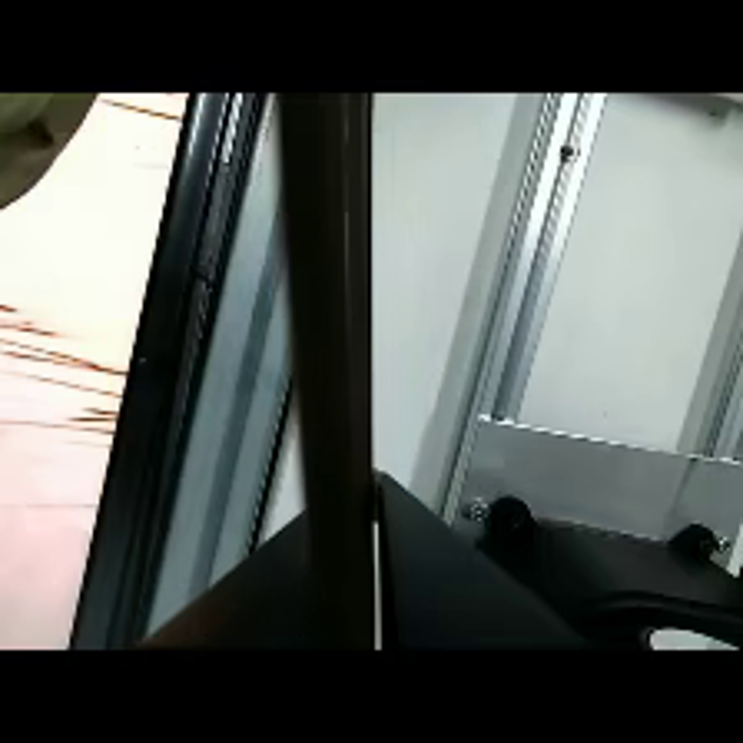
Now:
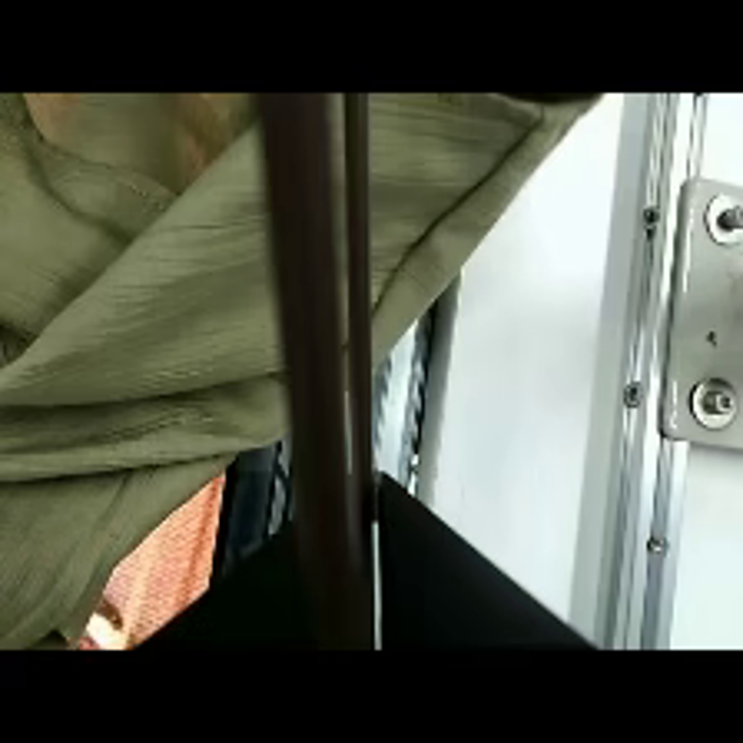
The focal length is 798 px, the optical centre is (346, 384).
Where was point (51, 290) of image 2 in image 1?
out of view
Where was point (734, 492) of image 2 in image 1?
[654, 126]
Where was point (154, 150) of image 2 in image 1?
out of view
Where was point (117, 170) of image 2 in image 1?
out of view
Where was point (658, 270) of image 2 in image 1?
out of view
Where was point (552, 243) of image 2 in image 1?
out of view
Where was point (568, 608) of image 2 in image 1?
[486, 206]
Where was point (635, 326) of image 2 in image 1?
out of view
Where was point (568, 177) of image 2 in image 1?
out of view
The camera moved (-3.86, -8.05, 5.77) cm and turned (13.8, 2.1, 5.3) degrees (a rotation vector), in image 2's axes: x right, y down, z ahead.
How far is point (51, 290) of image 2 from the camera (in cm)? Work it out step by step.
Same point in image 1: out of view, so can't triangulate
Depth by eye ≈ 24.5 cm
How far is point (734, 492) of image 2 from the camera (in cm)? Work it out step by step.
Same point in image 1: (654, 126)
Lens distortion: small
Without the rotation = (654, 126) rotated by (-13.8, -2.1, -5.3) degrees = (592, 304)
Disparity in y = 304 − 492 = -188 px
Pixels from centre = 304 − 384 = -80 px
Depth = (focal length × move down − pixels from centre × move ahead) / disparity = (798 × (-8.05) − (-80) × 5.77) / (-188) = (-6423.9 − (-461.6)) / (-188) = -5962.3 / (-188) = 31.7 cm
